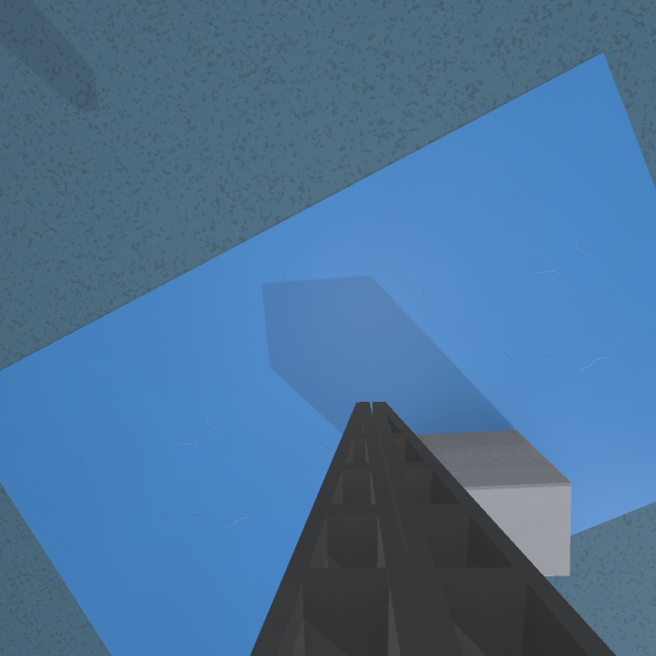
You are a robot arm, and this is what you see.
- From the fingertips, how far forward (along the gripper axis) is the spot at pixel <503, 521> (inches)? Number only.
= 1.2
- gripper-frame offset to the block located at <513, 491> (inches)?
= right: 2.6 / down: 1.7 / forward: 1.2
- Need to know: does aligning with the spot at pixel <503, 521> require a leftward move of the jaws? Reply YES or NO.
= NO.
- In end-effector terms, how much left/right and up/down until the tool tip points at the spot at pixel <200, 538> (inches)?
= left: 3.9 / down: 4.7
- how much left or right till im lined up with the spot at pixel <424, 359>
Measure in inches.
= right: 1.5
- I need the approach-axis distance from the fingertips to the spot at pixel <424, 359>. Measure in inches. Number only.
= 3.7
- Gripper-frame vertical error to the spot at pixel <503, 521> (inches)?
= down: 2.3
